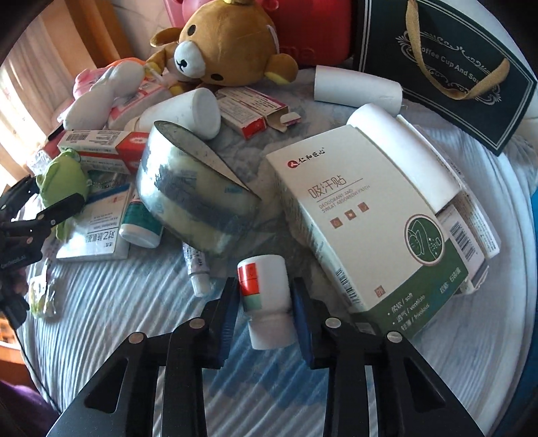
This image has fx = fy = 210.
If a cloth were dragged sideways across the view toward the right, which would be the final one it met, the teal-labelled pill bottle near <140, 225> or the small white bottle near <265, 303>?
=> The small white bottle.
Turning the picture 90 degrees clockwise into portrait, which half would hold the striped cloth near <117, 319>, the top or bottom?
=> Top.
